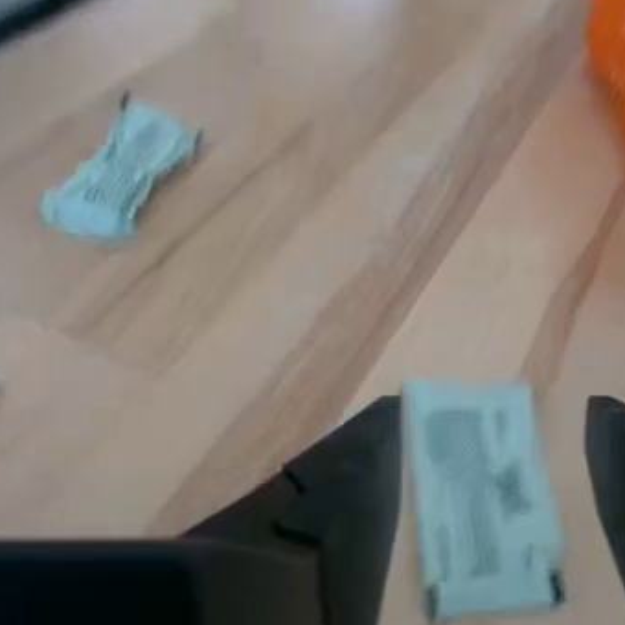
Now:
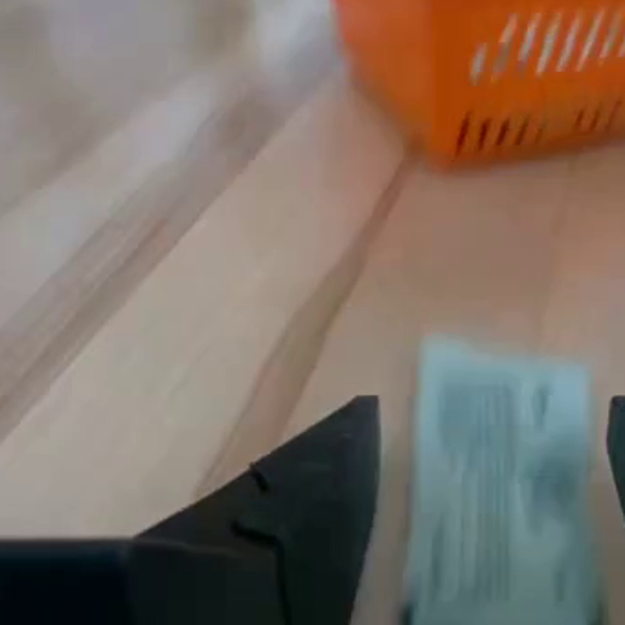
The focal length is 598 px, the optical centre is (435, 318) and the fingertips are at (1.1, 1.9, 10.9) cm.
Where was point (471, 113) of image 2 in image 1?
out of view
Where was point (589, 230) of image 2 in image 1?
out of view
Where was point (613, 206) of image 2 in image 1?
out of view
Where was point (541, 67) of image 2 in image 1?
out of view
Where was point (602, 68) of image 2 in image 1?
out of view
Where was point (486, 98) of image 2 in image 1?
out of view
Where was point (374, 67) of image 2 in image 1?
[616, 78]
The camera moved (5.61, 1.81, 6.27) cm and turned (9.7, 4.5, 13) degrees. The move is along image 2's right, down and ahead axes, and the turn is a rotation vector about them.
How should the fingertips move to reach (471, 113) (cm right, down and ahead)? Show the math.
Same point in image 1: out of view, so can't triangulate
Depth: about 17.3 cm
Right of the camera = (x - centre x) * depth / focal length = (471 - 435) * 17.3 / 598 = 1.0 cm
Down from the camera = (y - centre y) * depth / focal length = (113 - 318) * 17.3 / 598 = -5.9 cm
Offset = (right, down, depth) - fingertips = (1.0, -5.9, 17.3) - (1.1, 1.9, 10.9) = (-0.1, -7.8, 6.4) cm
Between the fingers? no
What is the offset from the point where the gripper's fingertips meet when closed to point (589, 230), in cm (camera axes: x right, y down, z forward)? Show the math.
Same point in image 1: out of view, so can't triangulate
Depth: about 16.5 cm
Right of the camera = (x - centre x) * depth / focal length = (589 - 435) * 16.5 / 598 = 4.2 cm
Down from the camera = (y - centre y) * depth / focal length = (230 - 318) * 16.5 / 598 = -2.4 cm
Offset = (right, down, depth) - fingertips = (4.2, -2.4, 16.5) - (1.1, 1.9, 10.9) = (3.1, -4.3, 5.6) cm
Between the fingers? no
